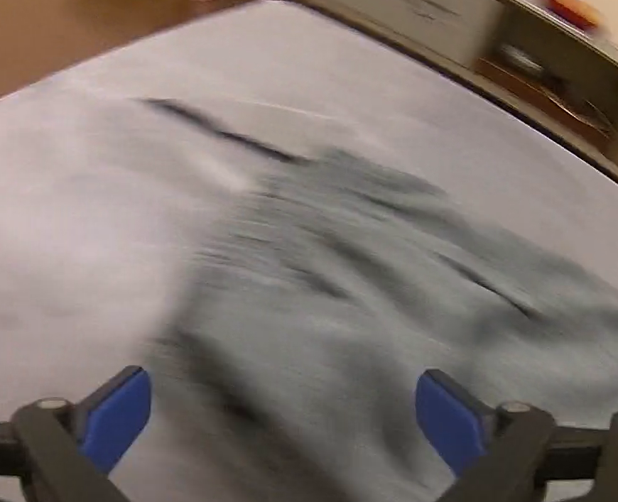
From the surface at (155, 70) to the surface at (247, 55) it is 10 centimetres.
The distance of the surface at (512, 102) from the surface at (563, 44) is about 32 centimetres.
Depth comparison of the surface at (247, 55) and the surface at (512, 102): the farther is the surface at (512, 102).
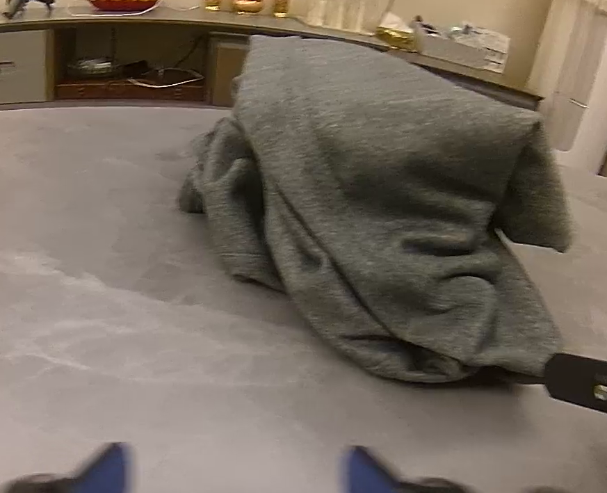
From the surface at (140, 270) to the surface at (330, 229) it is 12 centimetres.
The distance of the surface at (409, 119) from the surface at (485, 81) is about 168 centimetres.
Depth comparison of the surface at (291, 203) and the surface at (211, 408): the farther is the surface at (291, 203).
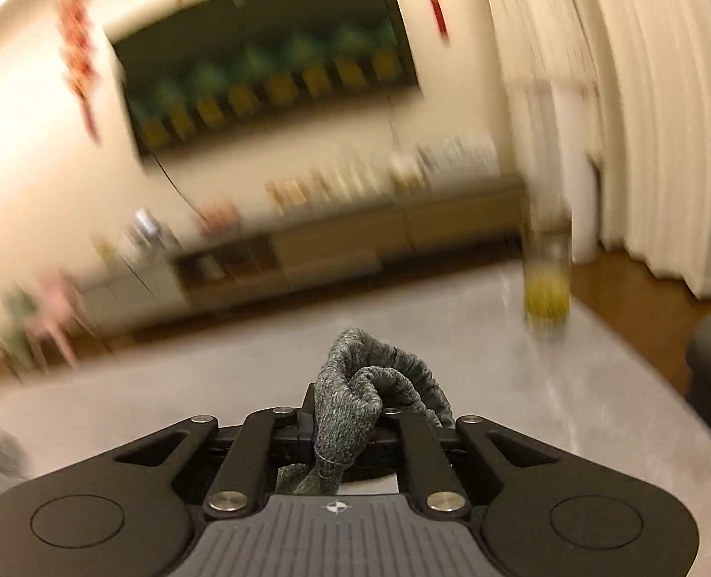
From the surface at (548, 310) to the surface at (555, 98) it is 138 centimetres.
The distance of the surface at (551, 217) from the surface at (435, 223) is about 121 centimetres.
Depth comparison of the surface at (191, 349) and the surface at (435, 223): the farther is the surface at (435, 223).
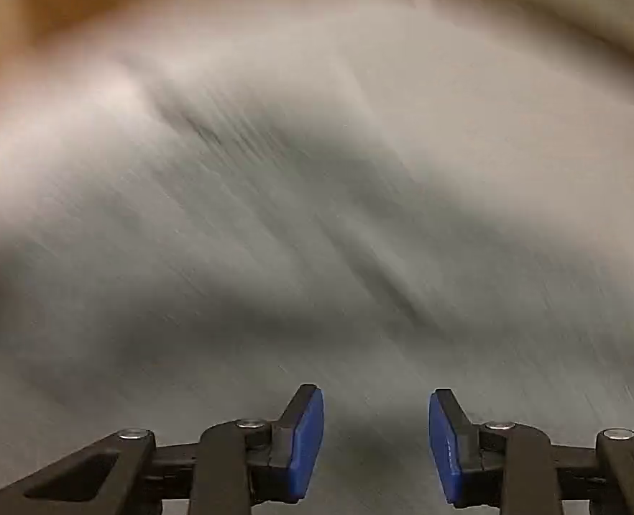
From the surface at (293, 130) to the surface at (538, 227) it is 25 centimetres.
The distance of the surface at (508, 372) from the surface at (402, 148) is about 24 centimetres.
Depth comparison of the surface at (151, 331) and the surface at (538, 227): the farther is the surface at (538, 227).
